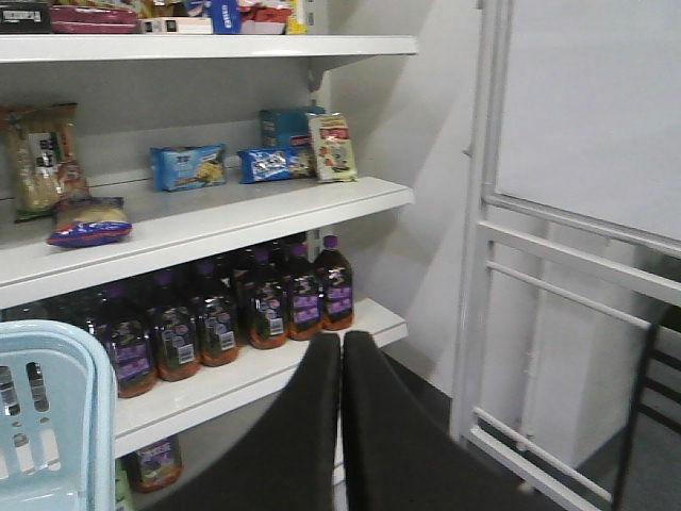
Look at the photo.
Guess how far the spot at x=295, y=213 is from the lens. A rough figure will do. About 0.90 m.
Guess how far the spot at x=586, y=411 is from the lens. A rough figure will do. About 1.11 m.
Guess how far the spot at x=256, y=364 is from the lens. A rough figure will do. About 1.01 m.
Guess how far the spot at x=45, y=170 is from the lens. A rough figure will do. About 0.92 m.
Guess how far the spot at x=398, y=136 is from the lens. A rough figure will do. About 1.35 m.
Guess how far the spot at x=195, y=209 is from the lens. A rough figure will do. About 0.96 m.
